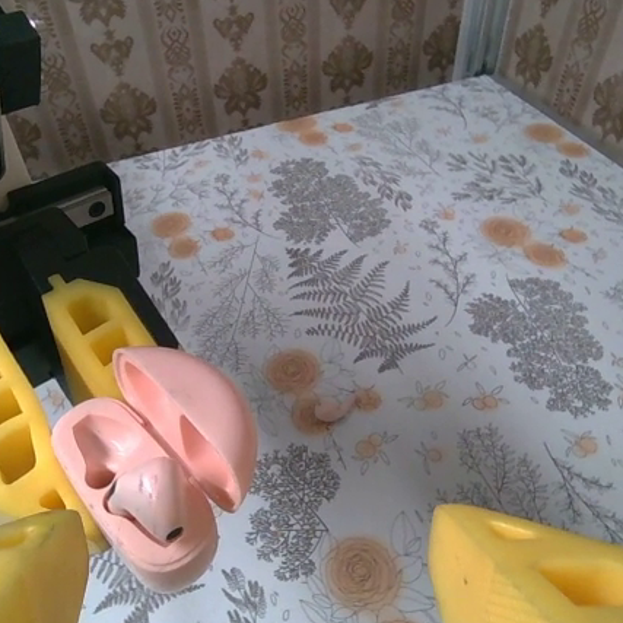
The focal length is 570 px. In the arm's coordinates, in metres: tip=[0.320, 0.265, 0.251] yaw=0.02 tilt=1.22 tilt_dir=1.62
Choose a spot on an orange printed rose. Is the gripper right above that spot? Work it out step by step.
Orange printed rose: at (361, 569)
Spot straight below the gripper: below the picture
Offset right in the picture ≈ 0.044 m
Offset up in the picture ≈ 0.082 m
Picture right, in the arm's axes = (cos(yaw), sin(yaw)) = (cos(0.02), sin(0.02)) = (1.000, 0.020)
Picture up, in the arm's axes = (-sin(yaw), cos(yaw)) = (-0.020, 1.000)
Move = offset right * picture right + offset up * picture up = 0.044 * (1.000, 0.020) + 0.082 * (-0.020, 1.000) = (0.042, 0.083) m
Target = tip + move = (0.320, 0.265) + (0.042, 0.083) = (0.362, 0.348) m
Distance to move = sqrt(0.042^2 + 0.083^2) = 0.093 m
Lined up (within 0.02 m)? 0.093 >= 0.02, so no
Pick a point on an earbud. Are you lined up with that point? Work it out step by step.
Earbud: at (148, 493)
Spot straight below the gripper: below the picture
Offset right in the picture ≈ -0.022 m
Offset up in the picture ≈ 0.013 m
Picture right, in the arm's axes = (cos(yaw), sin(yaw)) = (cos(0.02), sin(0.02)) = (1.000, 0.020)
Picture up, in the arm's axes = (-sin(yaw), cos(yaw)) = (-0.020, 1.000)
Move = offset right * picture right + offset up * picture up = -0.022 * (1.000, 0.020) + 0.013 * (-0.020, 1.000) = (-0.022, 0.013) m
Target = tip + move = (0.320, 0.265) + (-0.022, 0.013) = (0.298, 0.278) m
Distance to move = sqrt((-0.022)^2 + 0.013^2) = 0.026 m
Lined up (within 0.02 m)? 0.026 >= 0.02, so no
